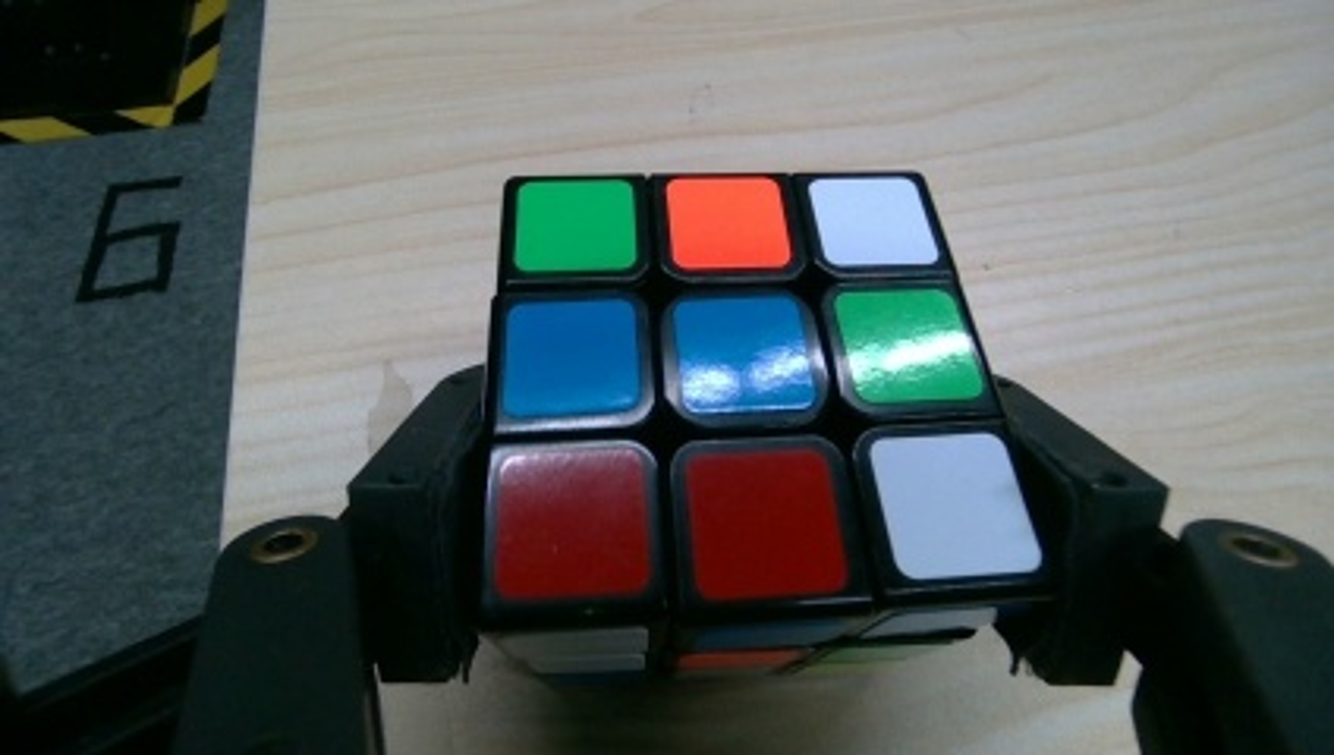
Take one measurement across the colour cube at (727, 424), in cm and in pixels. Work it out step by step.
Physical size ≈ 5.4 cm
Edges: (489, 428), (1005, 421)
Apparent size = √((1005 - 489)² + (428 - 421)²) = 516 px
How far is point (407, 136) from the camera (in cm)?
17.3
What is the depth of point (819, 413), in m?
0.071
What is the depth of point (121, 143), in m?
1.022
